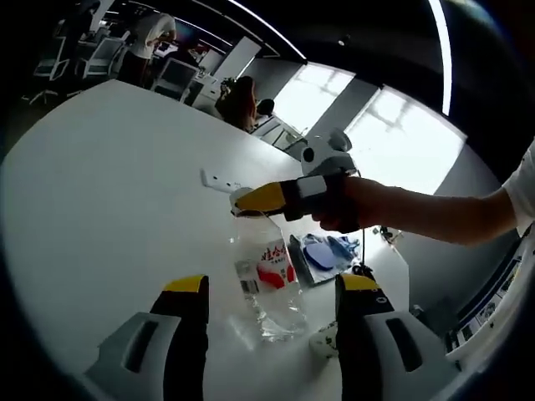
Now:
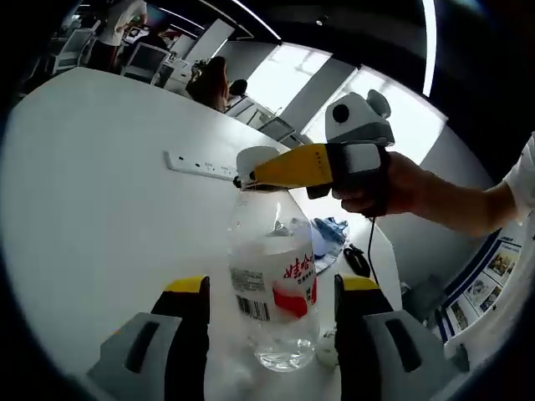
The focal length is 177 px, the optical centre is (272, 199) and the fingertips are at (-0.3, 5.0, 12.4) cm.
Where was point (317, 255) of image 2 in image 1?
[323, 266]
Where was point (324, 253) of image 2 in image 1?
[332, 266]
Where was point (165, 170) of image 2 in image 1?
[201, 187]
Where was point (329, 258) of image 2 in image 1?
[336, 271]
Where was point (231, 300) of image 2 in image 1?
[237, 286]
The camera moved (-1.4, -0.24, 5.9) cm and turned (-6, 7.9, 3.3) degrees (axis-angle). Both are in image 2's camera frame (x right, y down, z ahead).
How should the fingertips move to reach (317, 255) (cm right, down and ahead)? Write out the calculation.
Same point in image 1: (323, 266)
Lens distortion: too large to triangulate
Depth ~ 31.1 cm
Right of the camera ~ 8.4 cm
Down from the camera ~ 10.5 cm
From the fingertips = (right, down, depth) - fingertips = (8.4, 10.5, 31.1) - (-0.3, 5.0, 12.4) = (8.7, 5.5, 18.7) cm
Would the fingertips close on that exact spot? no
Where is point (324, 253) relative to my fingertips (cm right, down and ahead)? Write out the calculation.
Same point in image 1: (332, 266)
Lens distortion: too large to triangulate
Depth ~ 33.4 cm
Right of the camera ~ 10.6 cm
Down from the camera ~ 11.0 cm
From the fingertips = (right, down, depth) - fingertips = (10.6, 11.0, 33.4) - (-0.3, 5.0, 12.4) = (10.9, 6.0, 21.0) cm
Would the fingertips close on that exact spot? no
